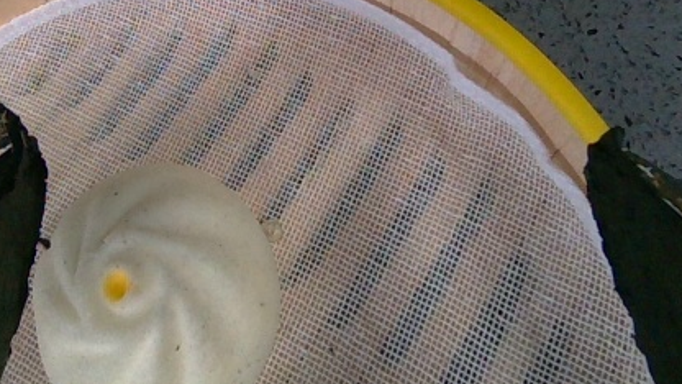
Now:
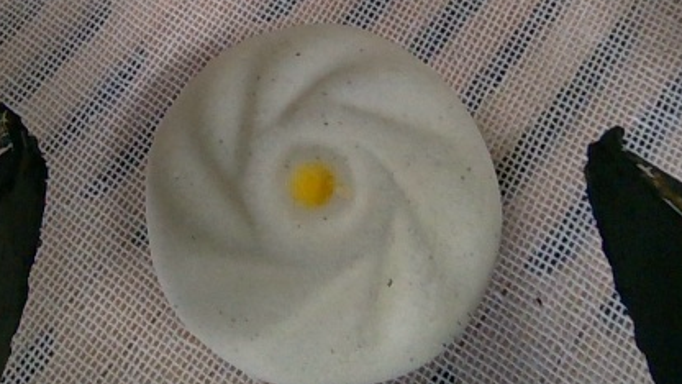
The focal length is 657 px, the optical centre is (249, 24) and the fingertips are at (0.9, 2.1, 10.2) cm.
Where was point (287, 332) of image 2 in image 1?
out of view
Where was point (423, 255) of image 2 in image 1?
[196, 325]
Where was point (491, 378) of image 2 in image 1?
out of view
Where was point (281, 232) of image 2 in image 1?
[98, 321]
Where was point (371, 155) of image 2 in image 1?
[156, 260]
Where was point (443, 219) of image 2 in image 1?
[214, 298]
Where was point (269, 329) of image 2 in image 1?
out of view
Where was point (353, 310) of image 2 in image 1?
[151, 370]
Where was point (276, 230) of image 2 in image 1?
[95, 321]
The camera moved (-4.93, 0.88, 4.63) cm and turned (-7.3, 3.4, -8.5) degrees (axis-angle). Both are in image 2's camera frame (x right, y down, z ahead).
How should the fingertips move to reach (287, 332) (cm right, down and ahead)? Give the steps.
In image 1: out of view, so can't triangulate
Depth by eye ≈ 8.8 cm
Right of the camera = (x − centre x) × depth ÷ focal length = (287 − 249) × 8.8 ÷ 657 = 0.5 cm
Down from the camera = (y − centre y) × depth ÷ focal length = (332 − 24) × 8.8 ÷ 657 = 4.1 cm
From the fingertips = (right, down, depth) − fingertips = (0.5, 4.1, 8.8) − (0.9, 2.1, 10.2) = (-0.4, 2.0, -1.4) cm
Between the fingers? maybe
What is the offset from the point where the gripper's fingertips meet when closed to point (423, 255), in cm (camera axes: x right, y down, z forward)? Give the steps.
In image 1: (196, 325)
Lens distortion: small
Corrected for the turn = (196, 325) rotated by (7.3, -3.4, 8.5) degrees = (124, 218)
Shift in x = 124 − 423 = -299 px
Pixels from centre = 124 − 249 = -125 px
Depth = (focal length × move right − pixels from centre × move ahead) ÷ shift = (657 × (-4.93) − (-125) × 4.63) ÷ (-299) = (-3239.01 − (-578.75)) ÷ (-299) = -2660.26 ÷ (-299) = 8.9 cm
Right of the camera = (x − centre x) × depth ÷ focal length = (423 − 249) × 8.9 ÷ 657 = 2.4 cm
Down from the camera = (y − centre y) × depth ÷ focal length = (255 − 24) × 8.9 ÷ 657 = 3.1 cm
From the fingertips = (right, down, depth) − fingertips = (2.4, 3.1, 8.9) − (0.9, 2.1, 10.2) = (1.5, 1.0, -1.3) cm
Between the fingers? yes
